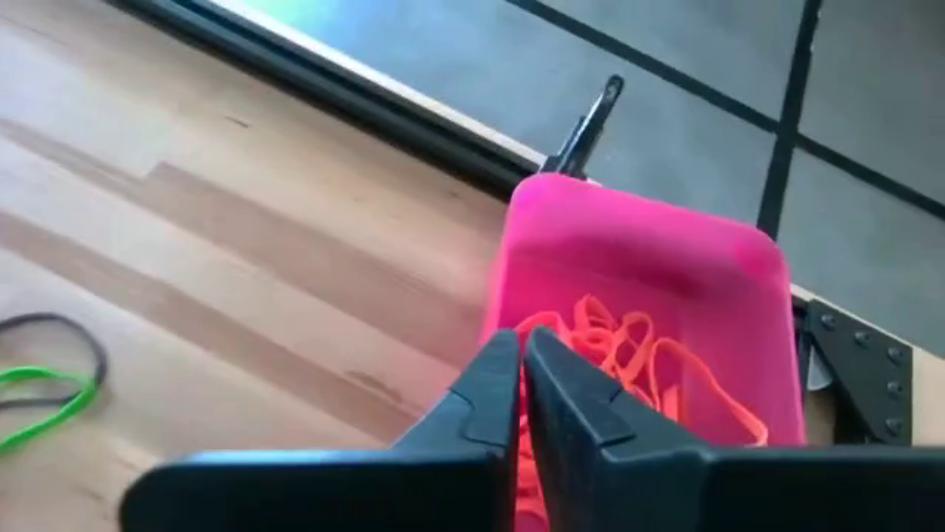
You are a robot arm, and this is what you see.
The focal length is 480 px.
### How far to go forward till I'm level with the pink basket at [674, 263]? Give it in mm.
125 mm along the approach axis.

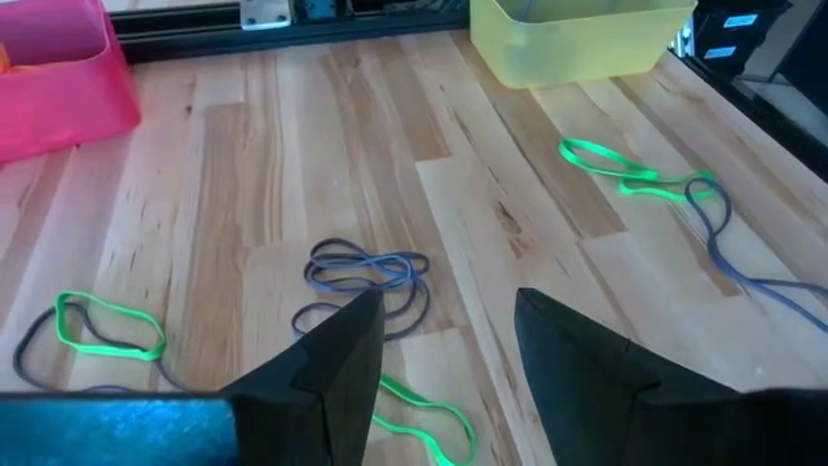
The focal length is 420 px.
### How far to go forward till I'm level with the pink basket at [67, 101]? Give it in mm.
226 mm along the approach axis.

